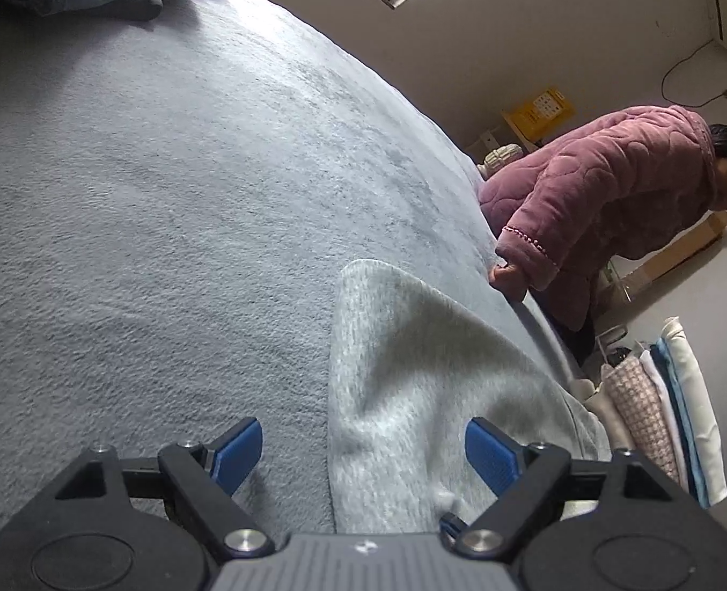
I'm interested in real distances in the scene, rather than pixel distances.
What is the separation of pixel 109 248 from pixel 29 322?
53mm

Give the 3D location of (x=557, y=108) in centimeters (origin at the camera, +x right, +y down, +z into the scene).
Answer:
(84.4, -84.0, 149.0)

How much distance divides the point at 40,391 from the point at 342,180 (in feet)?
0.991

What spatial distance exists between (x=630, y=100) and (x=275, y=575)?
238.6 cm

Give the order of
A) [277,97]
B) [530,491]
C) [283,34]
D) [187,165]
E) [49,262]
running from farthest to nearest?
[283,34] > [277,97] > [187,165] > [49,262] > [530,491]

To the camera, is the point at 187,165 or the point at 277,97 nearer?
the point at 187,165

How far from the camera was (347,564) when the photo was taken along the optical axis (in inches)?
2.07

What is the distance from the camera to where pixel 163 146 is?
0.687ft

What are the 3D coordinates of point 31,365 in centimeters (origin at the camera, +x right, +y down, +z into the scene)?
(-11.8, 2.2, 10.5)

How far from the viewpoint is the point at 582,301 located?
0.806 metres

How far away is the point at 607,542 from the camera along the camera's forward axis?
5.0cm

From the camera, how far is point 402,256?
36.8 cm

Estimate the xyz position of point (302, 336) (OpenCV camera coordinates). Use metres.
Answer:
(-0.033, 0.022, 0.217)

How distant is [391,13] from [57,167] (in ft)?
4.841

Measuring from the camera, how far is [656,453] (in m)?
0.477

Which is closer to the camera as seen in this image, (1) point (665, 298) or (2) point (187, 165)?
(2) point (187, 165)

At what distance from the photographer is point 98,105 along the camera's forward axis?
184 mm

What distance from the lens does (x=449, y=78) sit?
1469 millimetres

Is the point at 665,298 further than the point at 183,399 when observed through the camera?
Yes

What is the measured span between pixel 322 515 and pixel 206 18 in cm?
48.1

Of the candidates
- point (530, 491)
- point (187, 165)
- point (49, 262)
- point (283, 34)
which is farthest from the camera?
point (283, 34)

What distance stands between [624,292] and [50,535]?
6.413 ft

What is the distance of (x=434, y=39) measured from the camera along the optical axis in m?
1.326
